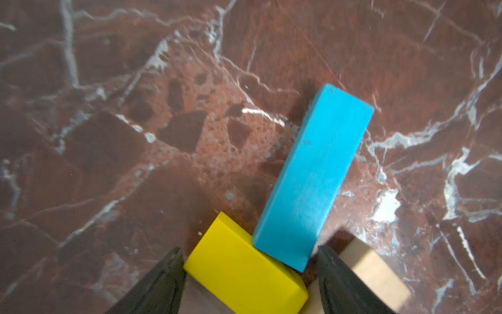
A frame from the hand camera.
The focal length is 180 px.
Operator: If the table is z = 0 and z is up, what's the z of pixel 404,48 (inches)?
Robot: 0.0 in
